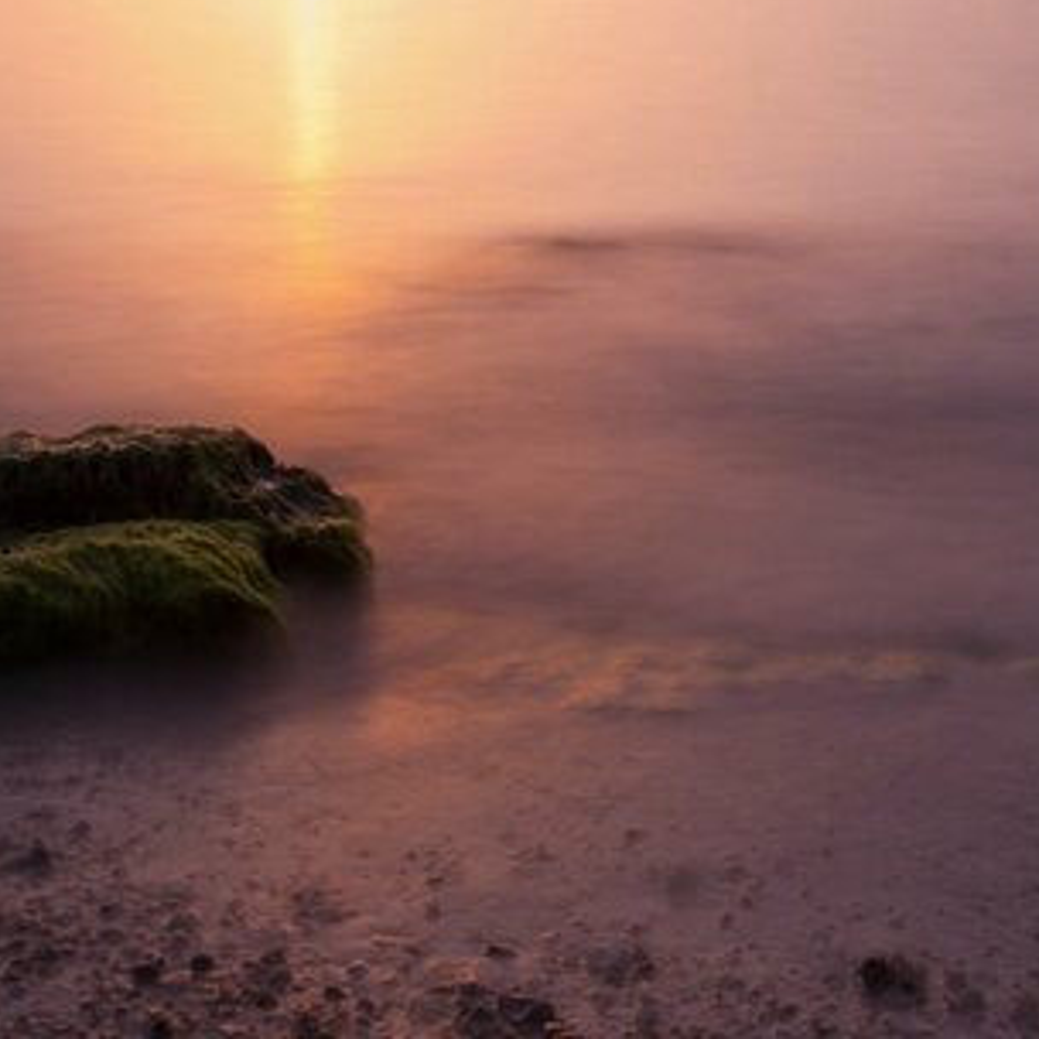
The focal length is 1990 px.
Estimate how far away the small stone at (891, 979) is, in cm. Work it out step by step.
Endpoints: (857, 979), (927, 979)
Actual size ≈ 17.4 cm
Size in the image = 927 - 857 = 70 px
Depth = focal length · actual size / size in the image = 1990 · 17.4 / 70 = 494.7 cm
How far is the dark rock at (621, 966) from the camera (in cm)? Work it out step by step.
Endpoints: (586, 964), (656, 964)
Actual size ≈ 17.5 cm
Size in the image = 656 - 586 = 70 px
Depth = focal length · actual size / size in the image = 1990 · 17.5 / 70 = 497.5 cm
